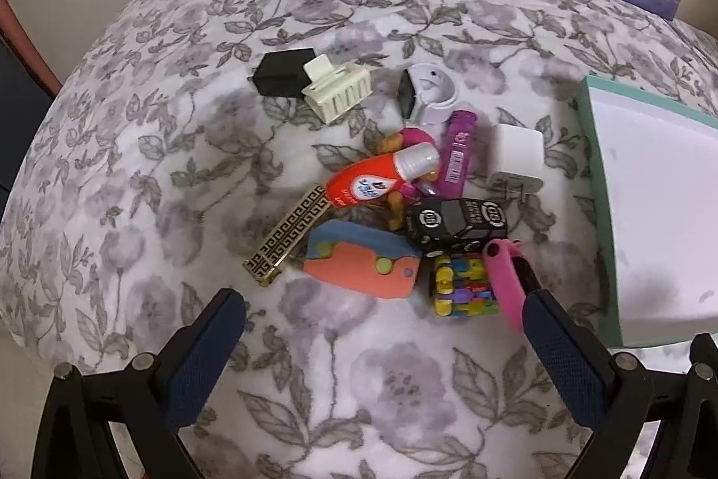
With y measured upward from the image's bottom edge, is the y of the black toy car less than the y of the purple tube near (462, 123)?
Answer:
Yes
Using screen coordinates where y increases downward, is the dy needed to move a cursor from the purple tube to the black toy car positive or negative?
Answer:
Positive
